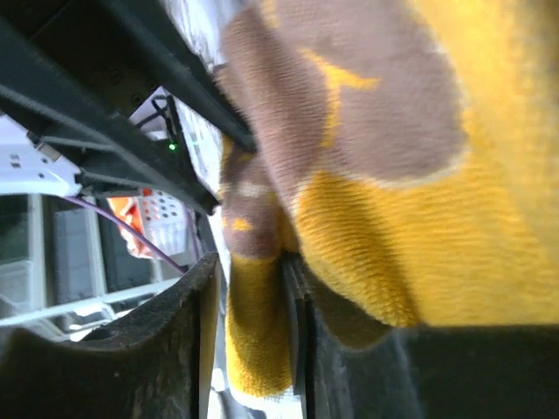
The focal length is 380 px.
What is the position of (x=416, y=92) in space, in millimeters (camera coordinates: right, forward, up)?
(26, 74, 23)

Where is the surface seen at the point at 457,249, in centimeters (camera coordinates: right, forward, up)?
(3.4, 7.2, -0.8)

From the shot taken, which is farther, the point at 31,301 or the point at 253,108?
the point at 31,301

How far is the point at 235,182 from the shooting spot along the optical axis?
13.2 centimetres

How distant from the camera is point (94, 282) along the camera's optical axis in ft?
7.11

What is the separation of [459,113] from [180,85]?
0.333 feet

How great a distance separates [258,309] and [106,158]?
0.303 ft

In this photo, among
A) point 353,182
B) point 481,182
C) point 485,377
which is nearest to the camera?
point 485,377

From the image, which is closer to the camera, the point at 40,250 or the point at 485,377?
the point at 485,377

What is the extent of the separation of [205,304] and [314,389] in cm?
4.6

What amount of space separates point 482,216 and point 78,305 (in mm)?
2422

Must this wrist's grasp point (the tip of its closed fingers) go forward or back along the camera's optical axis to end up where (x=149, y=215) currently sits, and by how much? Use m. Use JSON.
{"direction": "forward", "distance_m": 0.550}

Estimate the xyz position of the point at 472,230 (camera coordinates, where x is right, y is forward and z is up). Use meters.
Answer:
(0.035, 0.068, -0.004)

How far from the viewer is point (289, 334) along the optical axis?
126 mm

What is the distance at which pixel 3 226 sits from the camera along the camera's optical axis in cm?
239.9

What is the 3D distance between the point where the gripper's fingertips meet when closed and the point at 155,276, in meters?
2.23

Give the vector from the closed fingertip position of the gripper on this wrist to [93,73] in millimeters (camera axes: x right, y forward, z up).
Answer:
(-69, 9, 77)

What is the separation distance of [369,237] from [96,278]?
93.82 inches

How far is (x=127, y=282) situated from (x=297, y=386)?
2.29 meters

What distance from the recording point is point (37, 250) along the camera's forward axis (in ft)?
7.59

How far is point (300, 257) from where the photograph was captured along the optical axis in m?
0.13

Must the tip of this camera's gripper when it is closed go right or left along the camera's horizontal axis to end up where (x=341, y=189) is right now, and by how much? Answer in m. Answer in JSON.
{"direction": "right", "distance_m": 0.025}

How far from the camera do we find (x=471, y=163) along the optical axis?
6.7 centimetres

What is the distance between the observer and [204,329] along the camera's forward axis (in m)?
0.12

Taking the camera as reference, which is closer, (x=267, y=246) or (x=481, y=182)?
(x=481, y=182)

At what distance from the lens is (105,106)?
118 millimetres

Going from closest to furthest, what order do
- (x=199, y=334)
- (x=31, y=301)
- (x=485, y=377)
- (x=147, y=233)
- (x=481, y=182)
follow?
(x=485, y=377), (x=481, y=182), (x=199, y=334), (x=147, y=233), (x=31, y=301)
